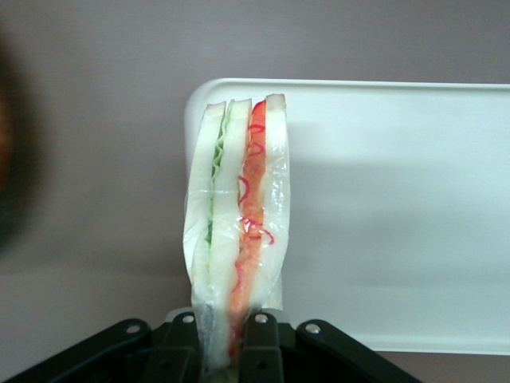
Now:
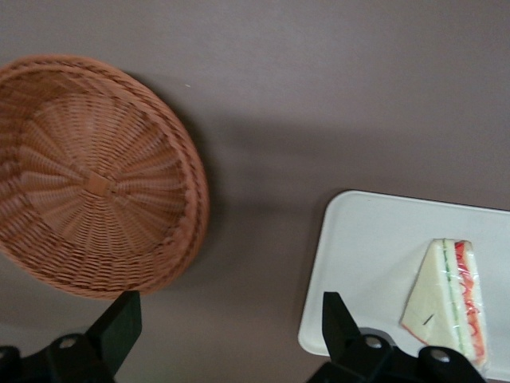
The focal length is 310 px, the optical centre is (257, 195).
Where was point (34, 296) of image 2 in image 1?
out of view
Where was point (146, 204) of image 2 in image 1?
out of view
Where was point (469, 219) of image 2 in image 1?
[405, 109]
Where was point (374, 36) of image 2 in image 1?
out of view
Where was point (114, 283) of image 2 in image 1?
out of view
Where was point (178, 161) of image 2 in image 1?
out of view
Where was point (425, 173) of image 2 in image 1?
[326, 44]
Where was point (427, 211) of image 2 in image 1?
[341, 104]
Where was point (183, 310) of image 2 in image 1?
[38, 304]
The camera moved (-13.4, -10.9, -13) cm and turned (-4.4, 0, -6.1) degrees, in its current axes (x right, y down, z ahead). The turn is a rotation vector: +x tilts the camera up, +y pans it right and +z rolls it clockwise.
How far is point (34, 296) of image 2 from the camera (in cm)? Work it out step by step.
Same point in image 1: out of view, so can't triangulate
Estimated depth ~ 47.5 cm
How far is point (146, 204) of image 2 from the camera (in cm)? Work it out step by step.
Same point in image 1: out of view, so can't triangulate
Estimated depth ~ 39.3 cm
